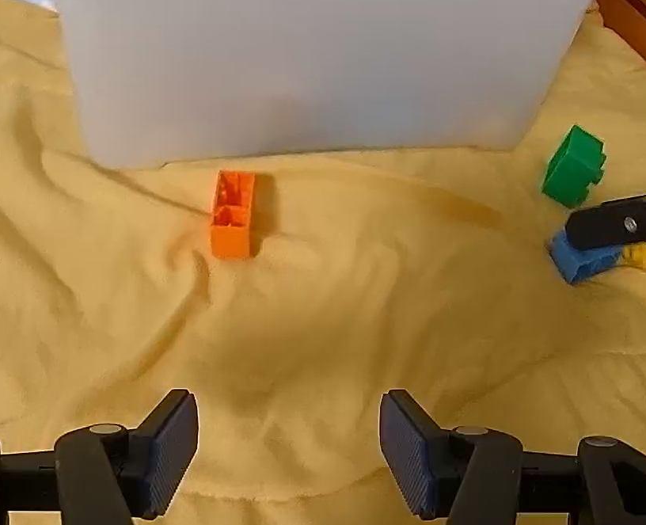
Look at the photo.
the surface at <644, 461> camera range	8.5 cm
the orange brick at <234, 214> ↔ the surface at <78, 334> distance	7.8 cm
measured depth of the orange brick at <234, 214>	23.6 cm
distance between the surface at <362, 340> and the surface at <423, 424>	11.1 cm
